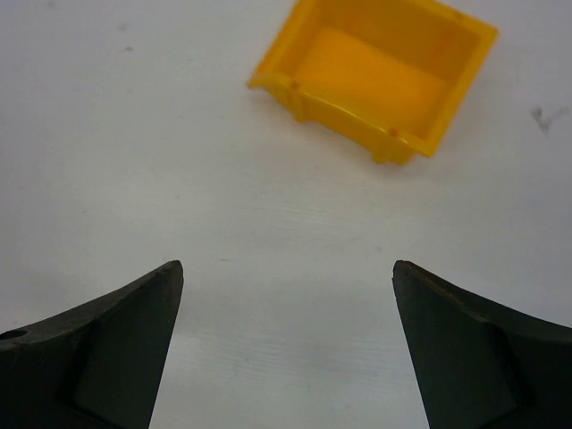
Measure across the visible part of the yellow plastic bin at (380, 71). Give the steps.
Real size ≈ 17.5 cm
Edge pixels: (289, 18), (458, 107)
Size in pixels = √((458 − 289)² + (107 − 18)²) = 191 px
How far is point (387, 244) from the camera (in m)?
0.340
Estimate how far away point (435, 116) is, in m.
0.301
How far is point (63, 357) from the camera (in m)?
0.070
